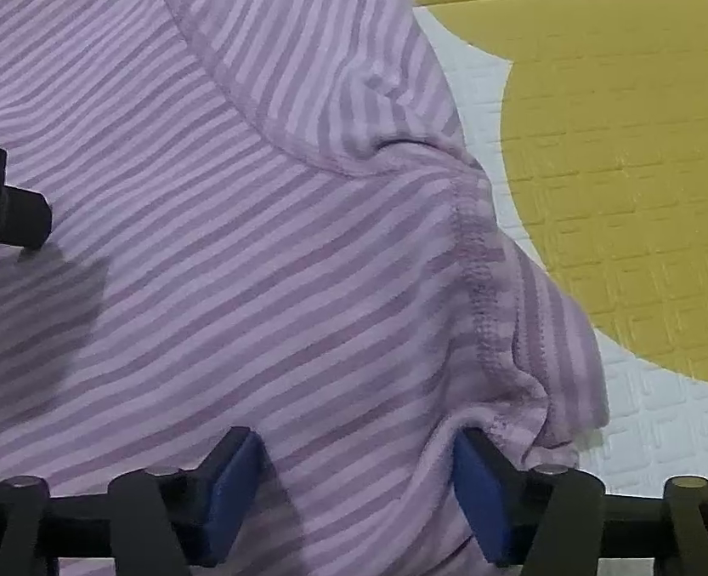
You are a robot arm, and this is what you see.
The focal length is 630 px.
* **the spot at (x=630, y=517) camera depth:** 7.7 cm
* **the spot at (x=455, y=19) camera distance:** 23.9 cm
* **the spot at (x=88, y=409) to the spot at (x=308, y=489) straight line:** 6.8 cm
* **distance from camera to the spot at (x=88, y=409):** 16.8 cm
